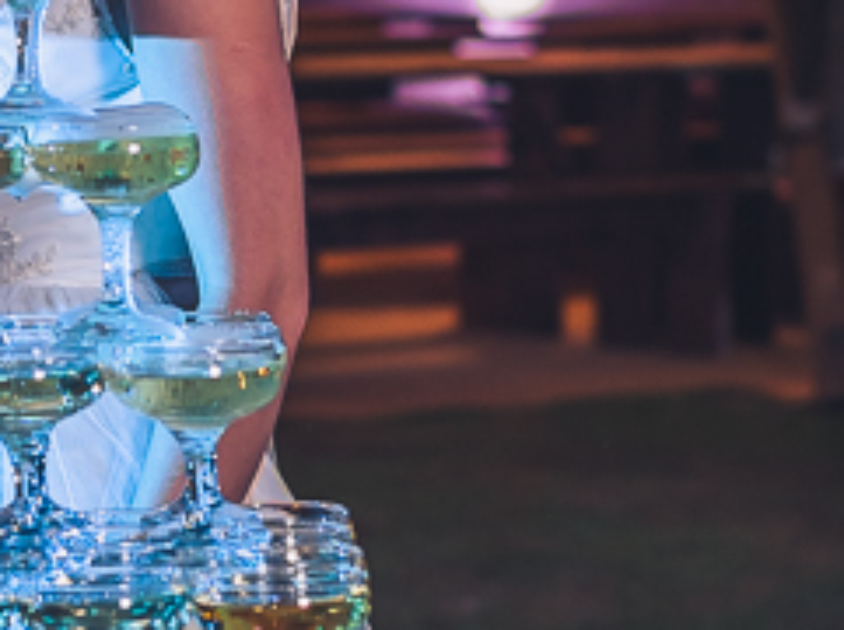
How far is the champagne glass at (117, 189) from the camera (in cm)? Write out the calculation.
Opposite edges: (111, 104), (111, 316)
Actual size ≈ 11.4 cm
Apparent size = 316 − 104 = 212 px
Focal length ≈ 3040 px
Depth = focal length × actual size ÷ apparent size = 3040 × 11.4 ÷ 212 = 163.5 cm
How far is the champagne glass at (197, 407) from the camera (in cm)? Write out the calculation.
Opposite edges: (211, 313), (211, 542)
Actual size ≈ 12.0 cm
Apparent size = 542 − 313 = 229 px
Depth = focal length × actual size ÷ apparent size = 3040 × 12.0 ÷ 229 = 159.3 cm
